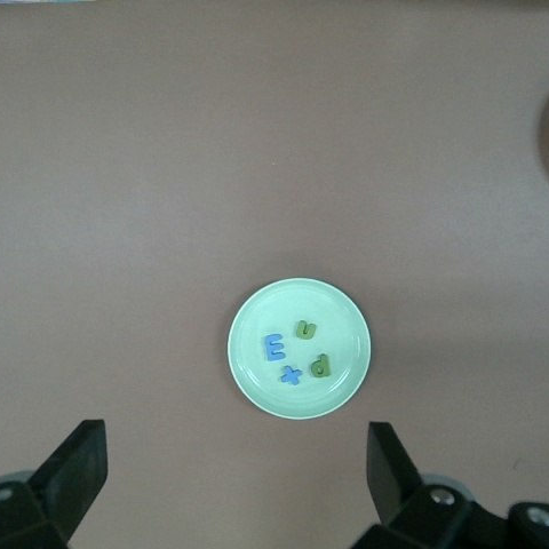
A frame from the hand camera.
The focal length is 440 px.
The breadth of the round pale green plate at column 275, row 309 is about 199mm.
From the viewpoint of this photo, the round pale green plate at column 275, row 309 is 639mm away.
